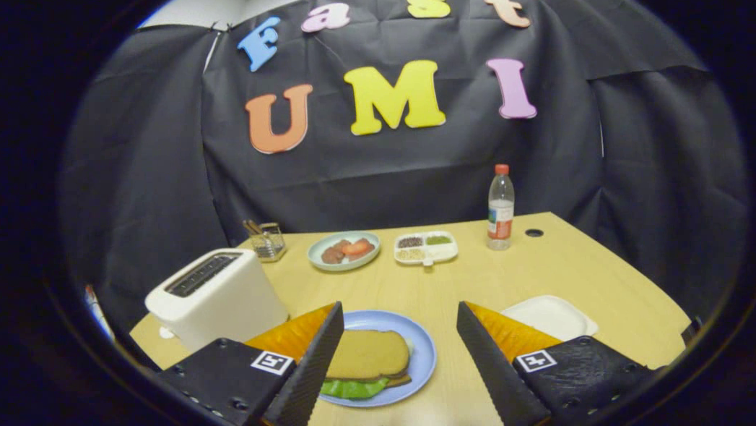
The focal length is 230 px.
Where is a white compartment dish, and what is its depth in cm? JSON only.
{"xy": [425, 247], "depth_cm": 59.5}
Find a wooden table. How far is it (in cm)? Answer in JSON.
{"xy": [487, 280], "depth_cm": 44.4}
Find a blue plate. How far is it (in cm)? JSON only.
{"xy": [421, 354], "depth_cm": 24.8}
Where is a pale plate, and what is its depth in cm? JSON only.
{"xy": [344, 250], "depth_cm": 60.8}
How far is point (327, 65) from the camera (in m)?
0.752
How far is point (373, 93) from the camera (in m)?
0.793
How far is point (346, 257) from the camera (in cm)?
58.2
